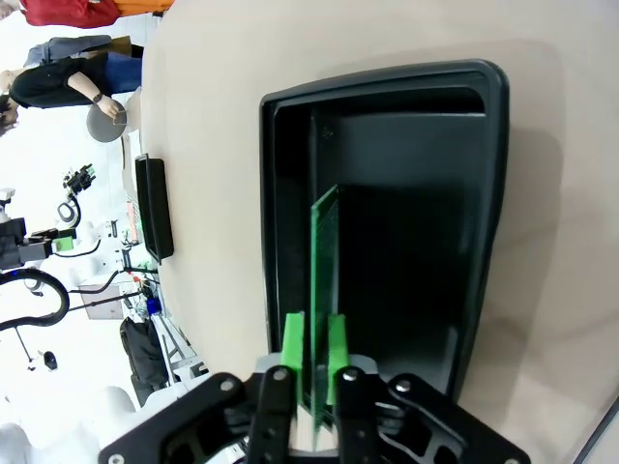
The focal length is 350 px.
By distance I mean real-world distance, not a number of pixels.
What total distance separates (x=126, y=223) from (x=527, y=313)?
8.524 feet

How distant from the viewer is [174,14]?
0.40 meters

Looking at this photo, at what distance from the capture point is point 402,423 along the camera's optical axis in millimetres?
99

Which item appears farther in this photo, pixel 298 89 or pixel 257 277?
pixel 257 277

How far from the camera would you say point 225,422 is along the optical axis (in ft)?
0.33

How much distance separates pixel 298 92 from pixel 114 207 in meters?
3.15

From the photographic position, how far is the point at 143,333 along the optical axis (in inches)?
67.65

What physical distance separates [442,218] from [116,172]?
319.5cm

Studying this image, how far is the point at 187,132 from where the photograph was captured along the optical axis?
1.328 ft

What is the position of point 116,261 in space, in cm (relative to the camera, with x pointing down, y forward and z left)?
(10.3, 161.2, 100.0)

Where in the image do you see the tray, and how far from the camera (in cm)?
[265, 192], 19.4 cm

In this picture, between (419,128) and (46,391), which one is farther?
(46,391)

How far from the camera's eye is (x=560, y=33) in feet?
0.26

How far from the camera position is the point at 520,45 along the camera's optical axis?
3.68 inches

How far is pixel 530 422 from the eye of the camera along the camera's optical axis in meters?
0.12

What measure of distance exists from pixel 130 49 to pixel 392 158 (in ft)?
8.94

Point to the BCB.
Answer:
(325, 250)

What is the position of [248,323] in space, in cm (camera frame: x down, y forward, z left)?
(8.4, 34.8, 6.3)

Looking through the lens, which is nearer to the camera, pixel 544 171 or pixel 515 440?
pixel 544 171
